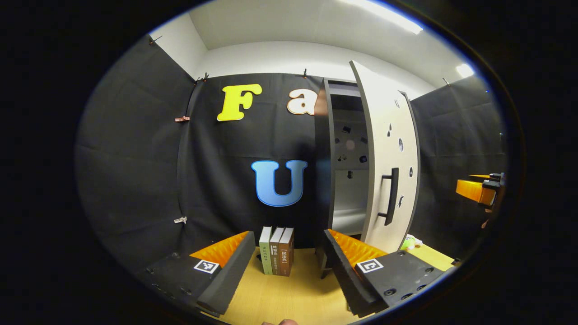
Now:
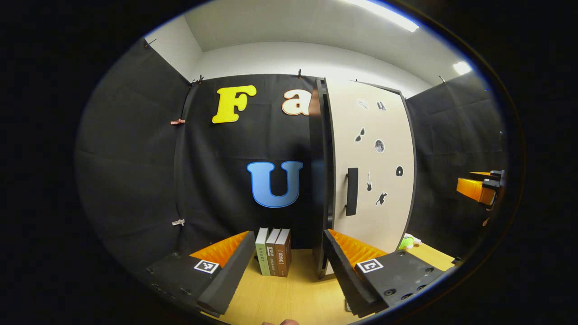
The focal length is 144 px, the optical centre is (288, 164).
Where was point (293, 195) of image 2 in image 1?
[297, 194]
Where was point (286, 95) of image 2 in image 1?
[291, 94]
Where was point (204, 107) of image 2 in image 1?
[209, 105]
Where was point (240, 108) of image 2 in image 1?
[245, 106]
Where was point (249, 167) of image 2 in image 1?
[254, 165]
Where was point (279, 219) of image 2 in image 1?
[282, 218]
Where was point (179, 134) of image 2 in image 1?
[183, 131]
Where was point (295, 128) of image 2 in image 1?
[301, 127]
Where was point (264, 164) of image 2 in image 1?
[269, 163]
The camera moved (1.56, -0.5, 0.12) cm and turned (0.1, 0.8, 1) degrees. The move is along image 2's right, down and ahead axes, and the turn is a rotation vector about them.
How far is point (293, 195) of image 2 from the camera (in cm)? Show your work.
In image 1: (297, 194)
Lens distortion: small
With the camera's turn undone = (297, 194) rotated by (-0.1, -0.8, -1) degrees = (296, 194)
Parallax in x = 296 - 293 = 3 px, too small to triangulate
Depth ≈ 83.1 cm
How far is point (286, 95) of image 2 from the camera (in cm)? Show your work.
In image 1: (291, 94)
Lens distortion: too large to triangulate
Depth ≈ 87.4 cm
